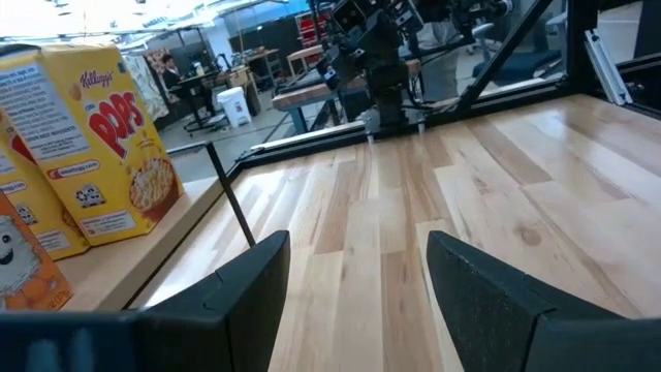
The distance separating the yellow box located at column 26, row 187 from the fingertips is 22 cm.
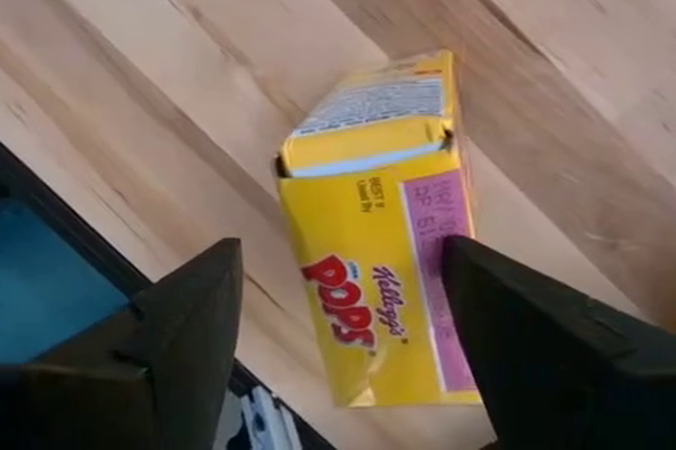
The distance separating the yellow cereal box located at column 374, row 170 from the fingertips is 2 cm.
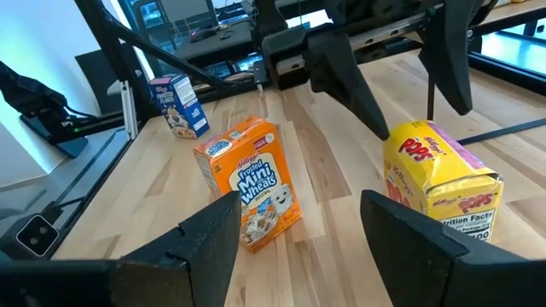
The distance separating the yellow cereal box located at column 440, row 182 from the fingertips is 9 cm.
